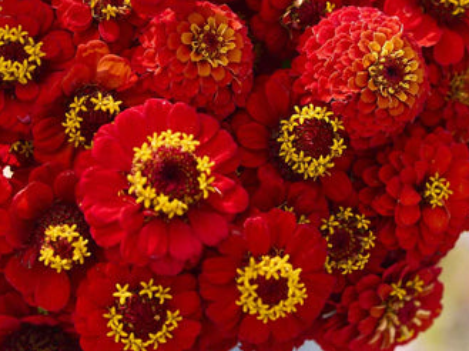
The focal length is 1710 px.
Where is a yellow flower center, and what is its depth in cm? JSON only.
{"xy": [270, 287], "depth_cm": 51.3}
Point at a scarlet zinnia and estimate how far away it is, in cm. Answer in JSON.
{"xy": [160, 186], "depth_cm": 50.0}
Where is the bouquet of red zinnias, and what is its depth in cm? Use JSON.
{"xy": [208, 67], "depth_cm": 51.2}
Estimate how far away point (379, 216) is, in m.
0.541
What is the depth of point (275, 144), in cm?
52.8
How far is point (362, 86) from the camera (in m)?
0.512
